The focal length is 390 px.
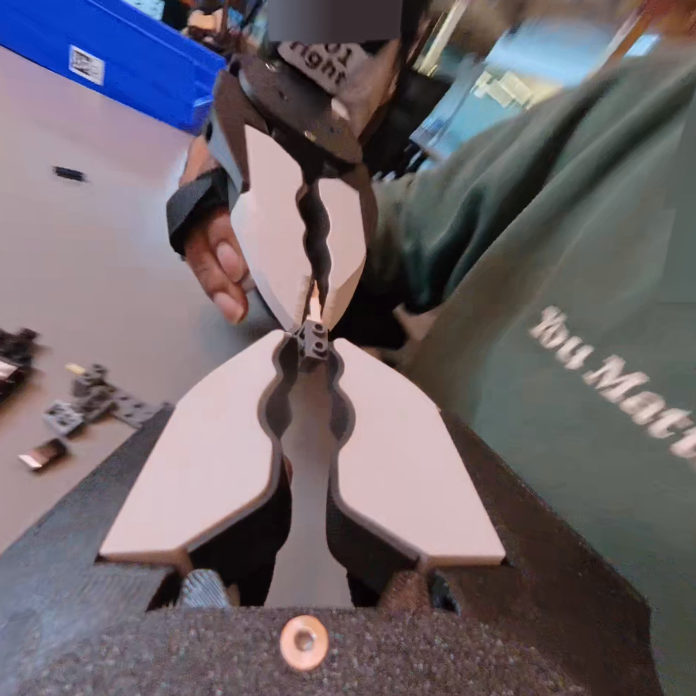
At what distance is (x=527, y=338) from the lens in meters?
0.251

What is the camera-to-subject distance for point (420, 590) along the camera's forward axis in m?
0.057

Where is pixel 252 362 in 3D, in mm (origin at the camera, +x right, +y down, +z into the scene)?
(-27, 4, 108)

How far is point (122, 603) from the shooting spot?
5.1 cm

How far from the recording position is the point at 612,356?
8.39 inches

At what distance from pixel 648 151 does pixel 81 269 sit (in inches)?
14.53

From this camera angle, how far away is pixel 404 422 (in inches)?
3.58

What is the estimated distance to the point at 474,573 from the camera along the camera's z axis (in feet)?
0.201

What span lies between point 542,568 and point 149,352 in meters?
0.235

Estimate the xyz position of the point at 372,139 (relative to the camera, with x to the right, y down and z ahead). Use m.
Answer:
(0.057, -0.554, 1.104)

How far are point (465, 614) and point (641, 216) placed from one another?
258 mm

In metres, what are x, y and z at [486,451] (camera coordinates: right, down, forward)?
(0.029, 0.022, 0.085)

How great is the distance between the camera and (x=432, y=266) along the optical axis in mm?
391

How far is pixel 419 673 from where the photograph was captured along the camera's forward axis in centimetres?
4.5

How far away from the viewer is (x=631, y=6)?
4737 mm

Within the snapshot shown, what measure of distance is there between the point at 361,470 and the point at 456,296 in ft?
0.793

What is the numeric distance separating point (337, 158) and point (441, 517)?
18.4 centimetres

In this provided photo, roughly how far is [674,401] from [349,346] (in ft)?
0.522
